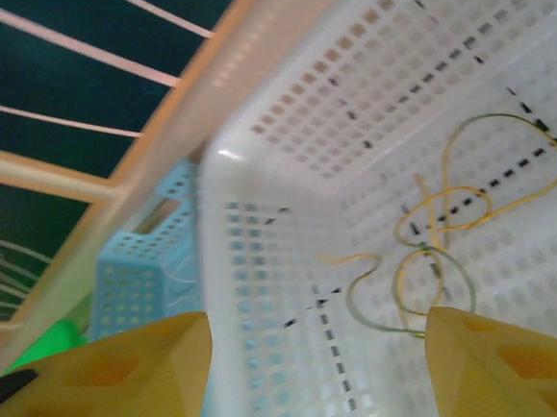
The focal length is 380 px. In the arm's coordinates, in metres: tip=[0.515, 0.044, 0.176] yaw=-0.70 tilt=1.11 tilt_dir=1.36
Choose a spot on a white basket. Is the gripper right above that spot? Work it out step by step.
White basket: at (290, 148)
Where the gripper would land: (525, 347)
Gap right in the image ≈ -0.109 m
Gap up in the image ≈ 0.141 m
Image right, in the arm's axes = (cos(yaw), sin(yaw)) = (cos(-0.70), sin(-0.70)) = (0.765, -0.644)
Image up, in the arm's axes = (-sin(yaw), cos(yaw)) = (0.644, 0.765)
Move = gap right × image right + gap up × image up = -0.109 × (0.765, -0.644) + 0.141 × (0.644, 0.765) = (0.007, 0.178) m
Goal = tip + move = (0.515, 0.044) + (0.007, 0.178) = (0.522, 0.222) m
Distance to move = √(0.007² + 0.178²) = 0.178 m
Lined up (within 0.02 m)? 0.178 ≥ 0.02, so no
